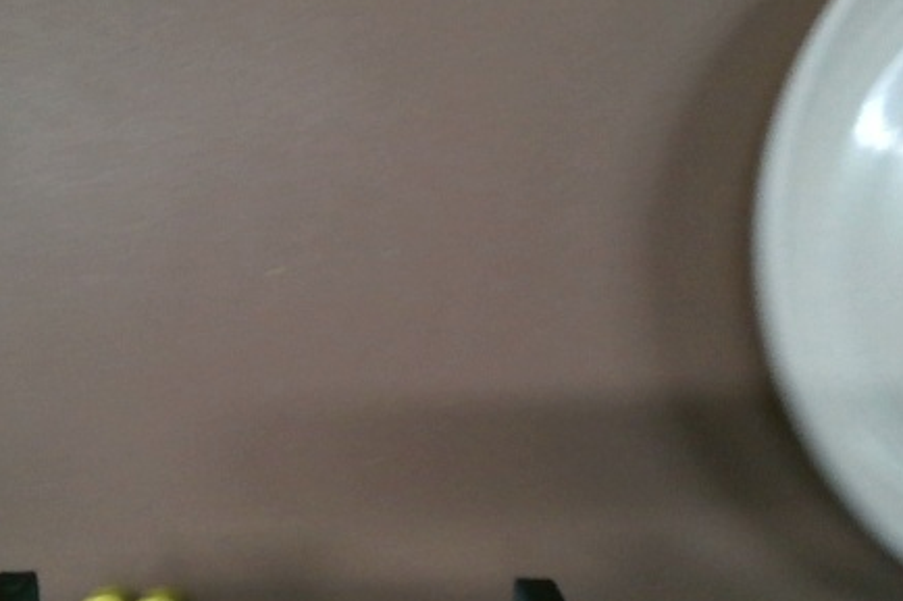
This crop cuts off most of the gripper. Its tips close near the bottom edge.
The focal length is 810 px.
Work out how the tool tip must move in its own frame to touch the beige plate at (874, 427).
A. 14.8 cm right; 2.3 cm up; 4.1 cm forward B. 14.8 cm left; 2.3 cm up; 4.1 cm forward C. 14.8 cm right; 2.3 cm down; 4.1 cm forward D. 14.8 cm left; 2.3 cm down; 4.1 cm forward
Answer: A
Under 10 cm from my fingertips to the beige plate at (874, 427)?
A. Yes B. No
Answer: B
